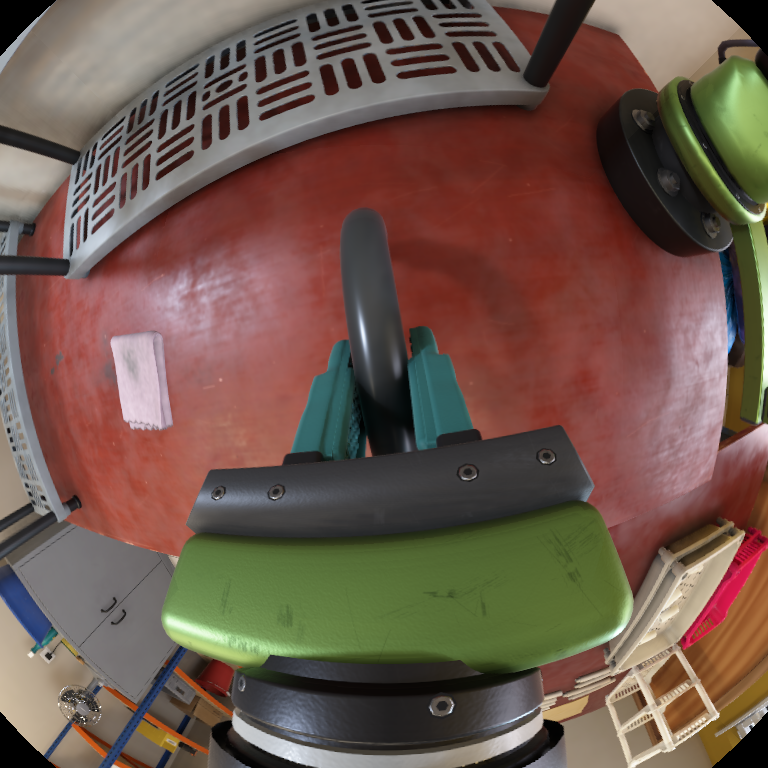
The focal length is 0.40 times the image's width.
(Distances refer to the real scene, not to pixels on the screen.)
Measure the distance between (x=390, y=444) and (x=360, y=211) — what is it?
4.34 inches

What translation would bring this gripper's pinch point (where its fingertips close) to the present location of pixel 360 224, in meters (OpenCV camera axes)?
(-0.012, -0.058, -0.029)

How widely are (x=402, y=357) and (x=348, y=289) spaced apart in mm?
35

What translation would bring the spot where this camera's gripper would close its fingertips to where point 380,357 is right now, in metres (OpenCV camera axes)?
(-0.002, 0.004, -0.040)

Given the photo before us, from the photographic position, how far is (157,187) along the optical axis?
0.180 meters

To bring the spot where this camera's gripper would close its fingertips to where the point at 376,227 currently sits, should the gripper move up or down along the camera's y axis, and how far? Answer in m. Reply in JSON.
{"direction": "up", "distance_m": 0.057}

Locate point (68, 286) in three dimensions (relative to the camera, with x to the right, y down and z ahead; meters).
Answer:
(-0.437, -0.135, 0.241)

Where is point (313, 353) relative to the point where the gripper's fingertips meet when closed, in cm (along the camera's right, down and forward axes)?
(-5.5, -1.0, 7.4)

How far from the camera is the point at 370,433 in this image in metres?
0.123

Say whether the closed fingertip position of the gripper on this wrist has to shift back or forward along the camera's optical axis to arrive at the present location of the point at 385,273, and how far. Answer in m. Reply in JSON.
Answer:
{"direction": "back", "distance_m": 0.036}

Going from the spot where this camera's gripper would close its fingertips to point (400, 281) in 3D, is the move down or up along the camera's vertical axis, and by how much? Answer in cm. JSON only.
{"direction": "up", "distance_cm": 6.1}

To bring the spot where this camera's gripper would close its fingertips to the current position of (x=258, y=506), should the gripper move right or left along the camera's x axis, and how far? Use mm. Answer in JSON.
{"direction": "left", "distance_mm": 30}

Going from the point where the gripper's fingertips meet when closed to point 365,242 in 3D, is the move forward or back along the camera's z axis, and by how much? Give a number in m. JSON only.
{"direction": "back", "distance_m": 0.034}

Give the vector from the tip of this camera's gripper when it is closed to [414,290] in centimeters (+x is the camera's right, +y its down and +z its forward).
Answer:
(2.1, -5.4, 5.9)

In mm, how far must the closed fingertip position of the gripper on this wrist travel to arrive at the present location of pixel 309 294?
103

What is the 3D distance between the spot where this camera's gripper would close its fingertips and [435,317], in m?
0.079

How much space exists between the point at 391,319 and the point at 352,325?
0.015 meters

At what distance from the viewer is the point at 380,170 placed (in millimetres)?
195

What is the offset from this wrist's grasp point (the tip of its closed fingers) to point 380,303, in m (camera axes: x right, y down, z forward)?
(-0.003, -0.017, -0.039)

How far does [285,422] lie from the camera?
0.241 m
